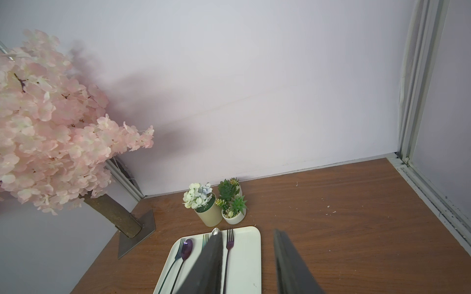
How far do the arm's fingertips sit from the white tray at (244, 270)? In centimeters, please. My estimate: 41.2 cm.
